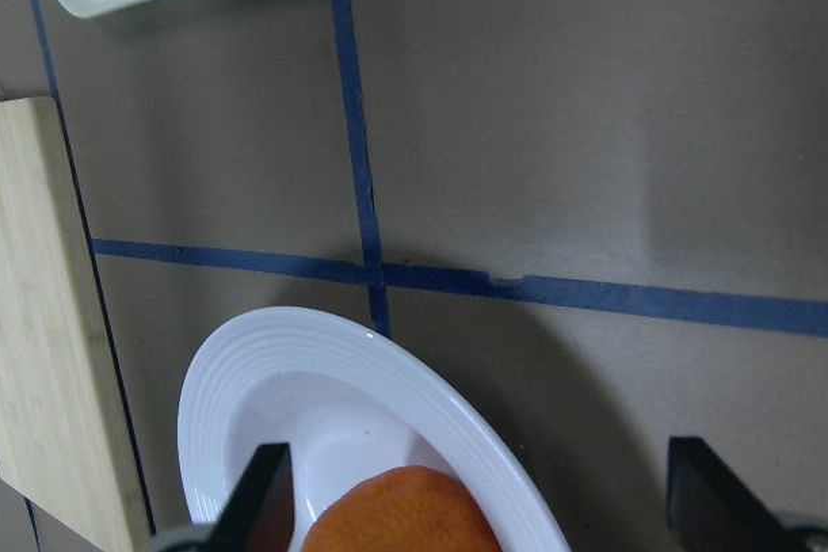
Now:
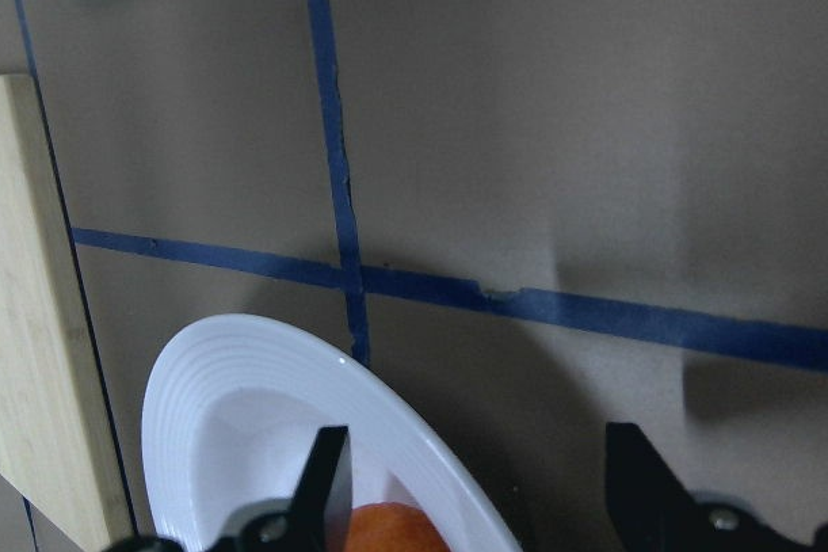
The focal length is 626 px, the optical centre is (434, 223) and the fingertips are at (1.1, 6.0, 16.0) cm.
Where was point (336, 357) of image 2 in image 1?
[370, 336]
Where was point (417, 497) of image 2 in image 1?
[442, 451]
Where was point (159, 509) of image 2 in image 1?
[192, 493]
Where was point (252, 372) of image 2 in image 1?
[290, 357]
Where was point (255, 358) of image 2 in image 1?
[293, 345]
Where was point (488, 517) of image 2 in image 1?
[512, 467]
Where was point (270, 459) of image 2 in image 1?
[297, 439]
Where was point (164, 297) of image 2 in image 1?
[188, 302]
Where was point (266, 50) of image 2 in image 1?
[294, 79]
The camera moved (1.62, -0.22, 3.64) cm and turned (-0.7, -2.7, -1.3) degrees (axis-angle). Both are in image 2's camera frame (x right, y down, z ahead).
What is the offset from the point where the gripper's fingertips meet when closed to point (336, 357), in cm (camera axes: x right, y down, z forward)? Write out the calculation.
Same point in image 1: (370, 336)
Lens distortion: small
Corrected for the turn = (370, 336) rotated by (0.7, 2.7, 1.3) degrees = (397, 327)
Parallax in x = 397 − 336 = 61 px
Pixels from centre = 397 − 434 = -37 px
Depth = (focal length × move right − pixels from centre × move ahead) ÷ parallax = (626 × 1.62 − (-37) × 3.64) ÷ 61 = (1014.12 − (-134.68)) ÷ 61 = 1148.8 ÷ 61 = 18.8 cm
Right of the camera = (x − centre x) × depth ÷ focal length = (336 − 434) × 18.8 ÷ 626 = -2.9 cm
Down from the camera = (y − centre y) × depth ÷ focal length = (357 − 223) × 18.8 ÷ 626 = 4.0 cm
From the fingertips = (right, down, depth) − fingertips = (-2.9, 4.0, 18.8) − (1.1, 6.0, 16.0) = (-4.0, -2.0, 2.8) cm
Would closing now pinch that exact spot? no
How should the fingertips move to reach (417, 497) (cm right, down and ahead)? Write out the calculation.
Same point in image 1: (442, 451)
Lens distortion: small
Corrected for the turn = (442, 451) rotated by (0.7, 2.7, 1.3) degrees = (466, 443)
Parallax in y = 443 − 497 = -54 px
Pixels from centre = 443 − 223 = 220 px
Depth = (focal length × move down − pixels from centre × move ahead) ÷ parallax = (626 × (-0.22) − 220 × 3.64) ÷ (-54) = (-137.72 − 800.8) ÷ (-54) = -938.52 ÷ (-54) = 17.4 cm
Right of the camera = (x − centre x) × depth ÷ focal length = (417 − 434) × 17.4 ÷ 626 = -0.5 cm
Down from the camera = (y − centre y) × depth ÷ focal length = (497 − 223) × 17.4 ÷ 626 = 7.6 cm
From the fingertips = (right, down, depth) − fingertips = (-0.5, 7.6, 17.4) − (1.1, 6.0, 16.0) = (-1.6, 1.6, 1.4) cm
Would closing now pinch that exact spot? maybe
